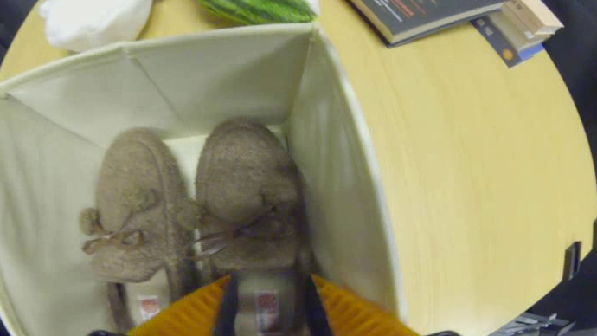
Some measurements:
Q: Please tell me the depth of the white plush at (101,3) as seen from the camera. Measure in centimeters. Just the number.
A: 18.9
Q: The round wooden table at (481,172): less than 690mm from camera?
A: yes
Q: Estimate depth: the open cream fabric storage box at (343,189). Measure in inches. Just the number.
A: 5.4
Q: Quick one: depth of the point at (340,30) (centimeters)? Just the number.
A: 33.5
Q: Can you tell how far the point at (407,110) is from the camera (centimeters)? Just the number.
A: 31.6
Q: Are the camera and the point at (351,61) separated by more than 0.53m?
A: no
